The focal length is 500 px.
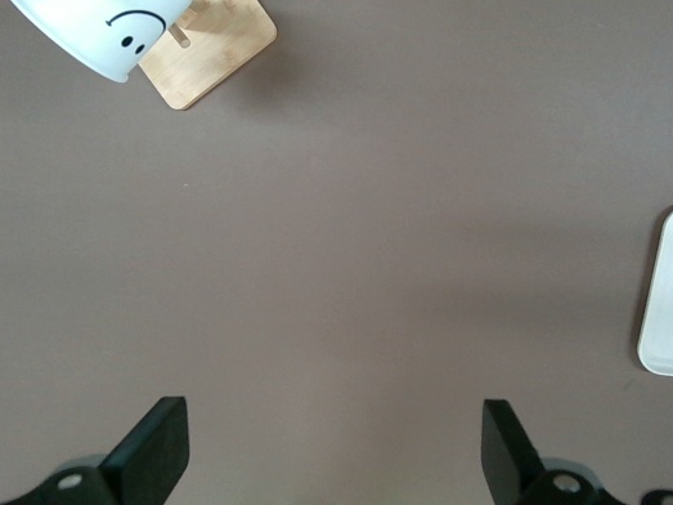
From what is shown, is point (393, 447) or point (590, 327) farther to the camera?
point (393, 447)

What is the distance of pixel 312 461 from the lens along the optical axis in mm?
698

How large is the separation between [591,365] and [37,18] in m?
0.676

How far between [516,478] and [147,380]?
66.6 centimetres

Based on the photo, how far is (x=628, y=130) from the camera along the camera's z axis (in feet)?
1.883

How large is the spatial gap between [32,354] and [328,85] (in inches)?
21.30

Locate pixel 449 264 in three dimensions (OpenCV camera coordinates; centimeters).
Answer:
(14.4, 1.5, 62.7)

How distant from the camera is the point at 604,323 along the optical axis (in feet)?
2.037

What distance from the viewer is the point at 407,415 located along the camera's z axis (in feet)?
2.201

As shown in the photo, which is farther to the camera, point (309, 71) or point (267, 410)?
point (267, 410)

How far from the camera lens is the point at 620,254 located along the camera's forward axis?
60.2cm

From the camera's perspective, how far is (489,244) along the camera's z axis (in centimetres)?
61.7

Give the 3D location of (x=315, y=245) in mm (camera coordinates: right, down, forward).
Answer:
(-25, -9, 639)

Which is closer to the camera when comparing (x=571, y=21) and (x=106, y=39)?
(x=106, y=39)

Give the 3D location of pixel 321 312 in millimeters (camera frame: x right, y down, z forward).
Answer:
(-19, 78, 656)

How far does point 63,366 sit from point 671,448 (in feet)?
2.719

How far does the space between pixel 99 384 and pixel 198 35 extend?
0.481 metres

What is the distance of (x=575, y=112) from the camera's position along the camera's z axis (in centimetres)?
57.7

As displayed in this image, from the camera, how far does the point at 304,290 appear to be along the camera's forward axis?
652 mm

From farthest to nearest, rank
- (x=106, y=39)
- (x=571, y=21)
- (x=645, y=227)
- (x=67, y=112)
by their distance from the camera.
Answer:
1. (x=67, y=112)
2. (x=645, y=227)
3. (x=571, y=21)
4. (x=106, y=39)

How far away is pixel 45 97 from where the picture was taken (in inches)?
25.16

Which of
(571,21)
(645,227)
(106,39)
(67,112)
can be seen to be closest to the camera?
(106,39)

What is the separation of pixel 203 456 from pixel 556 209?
0.579 meters
